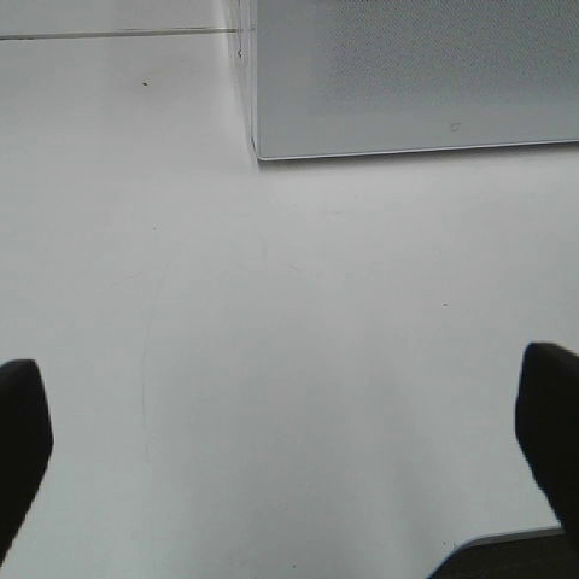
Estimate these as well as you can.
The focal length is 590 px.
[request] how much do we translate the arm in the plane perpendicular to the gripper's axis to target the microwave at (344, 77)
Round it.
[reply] 5 centimetres to the right and 4 centimetres up.
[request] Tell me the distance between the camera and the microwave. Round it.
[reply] The depth is 48 centimetres.
